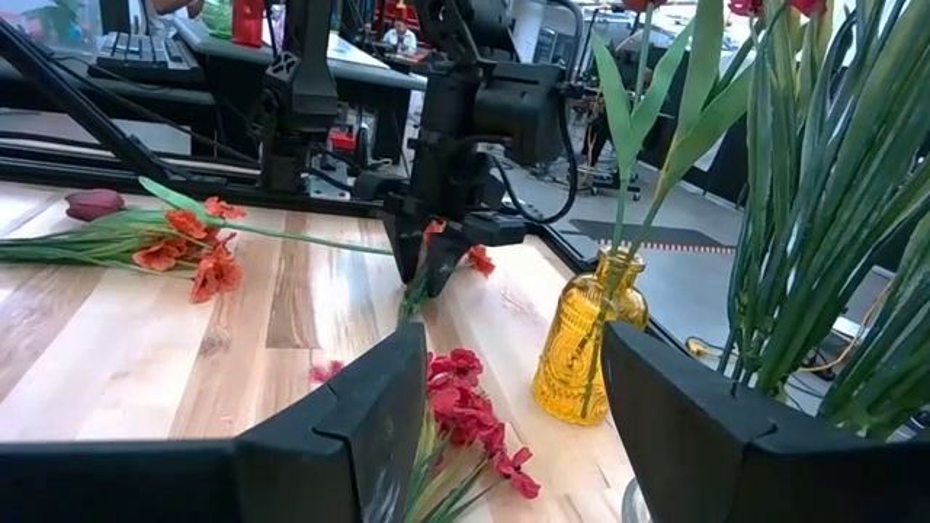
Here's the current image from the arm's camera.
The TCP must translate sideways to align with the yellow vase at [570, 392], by 6.0 centimeters to the right.
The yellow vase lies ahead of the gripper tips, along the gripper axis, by 19.7 centimeters.
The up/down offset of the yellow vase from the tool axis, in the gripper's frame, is 15.3 centimeters down.
